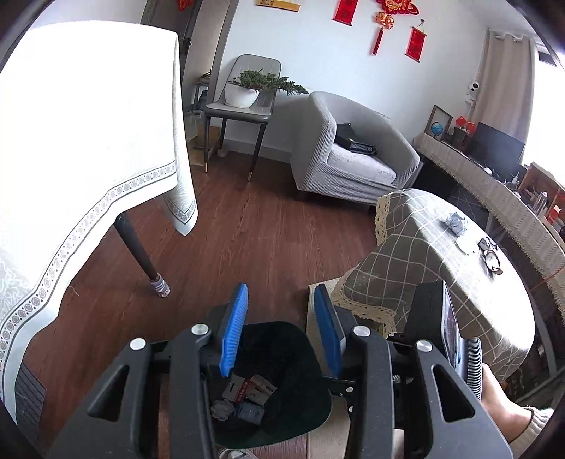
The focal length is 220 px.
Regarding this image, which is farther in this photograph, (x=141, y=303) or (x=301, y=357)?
(x=141, y=303)

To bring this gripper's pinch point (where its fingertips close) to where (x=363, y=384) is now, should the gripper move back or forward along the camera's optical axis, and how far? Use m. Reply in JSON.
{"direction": "back", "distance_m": 0.081}

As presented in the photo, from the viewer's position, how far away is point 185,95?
2.077m

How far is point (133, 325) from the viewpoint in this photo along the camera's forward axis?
0.521 meters

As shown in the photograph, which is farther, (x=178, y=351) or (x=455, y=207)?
(x=455, y=207)

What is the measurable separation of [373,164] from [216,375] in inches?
50.66

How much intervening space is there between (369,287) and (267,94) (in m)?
1.425

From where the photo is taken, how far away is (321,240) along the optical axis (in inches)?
42.13

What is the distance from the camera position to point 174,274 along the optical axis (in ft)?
2.333

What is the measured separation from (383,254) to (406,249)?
0.048 meters

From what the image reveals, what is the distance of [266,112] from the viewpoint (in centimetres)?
118.3

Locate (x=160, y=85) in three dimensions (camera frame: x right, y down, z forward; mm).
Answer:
(-181, -225, 232)

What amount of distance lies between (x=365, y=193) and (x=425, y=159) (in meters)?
0.804

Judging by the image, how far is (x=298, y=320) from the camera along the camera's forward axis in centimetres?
70.4

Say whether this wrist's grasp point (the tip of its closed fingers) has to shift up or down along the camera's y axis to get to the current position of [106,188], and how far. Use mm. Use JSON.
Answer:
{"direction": "up", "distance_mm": 97}

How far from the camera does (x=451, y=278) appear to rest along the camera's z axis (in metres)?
0.224

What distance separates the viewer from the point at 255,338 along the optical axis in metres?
0.408

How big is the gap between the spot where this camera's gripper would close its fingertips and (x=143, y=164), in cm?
29.1

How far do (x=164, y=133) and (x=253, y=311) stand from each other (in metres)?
0.590

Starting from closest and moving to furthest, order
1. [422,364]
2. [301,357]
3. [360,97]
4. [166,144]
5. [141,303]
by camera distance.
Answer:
[422,364] < [166,144] < [301,357] < [141,303] < [360,97]

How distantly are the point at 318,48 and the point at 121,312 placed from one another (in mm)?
1891

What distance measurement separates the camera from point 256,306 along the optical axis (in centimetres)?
70.8

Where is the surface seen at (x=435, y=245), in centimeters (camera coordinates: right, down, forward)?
(23.8, 1.7, 27.3)

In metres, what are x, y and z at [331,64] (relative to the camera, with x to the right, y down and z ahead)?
(0.372, -1.254, 1.210)

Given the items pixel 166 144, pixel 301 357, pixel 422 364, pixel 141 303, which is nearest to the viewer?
pixel 422 364

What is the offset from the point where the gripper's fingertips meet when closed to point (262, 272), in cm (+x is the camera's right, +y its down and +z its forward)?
(-7.1, 11.3, 69.5)

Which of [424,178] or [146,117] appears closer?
[146,117]
